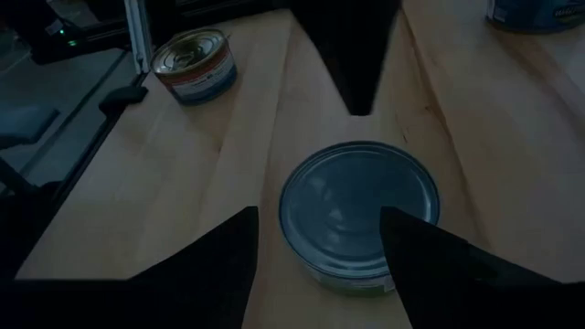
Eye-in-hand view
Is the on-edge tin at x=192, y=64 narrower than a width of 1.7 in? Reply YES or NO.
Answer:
NO
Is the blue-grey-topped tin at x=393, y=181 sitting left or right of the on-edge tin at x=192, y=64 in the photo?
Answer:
right
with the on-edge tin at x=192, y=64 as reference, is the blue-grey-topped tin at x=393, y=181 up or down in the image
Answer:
down
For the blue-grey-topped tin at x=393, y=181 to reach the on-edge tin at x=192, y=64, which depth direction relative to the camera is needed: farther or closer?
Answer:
farther
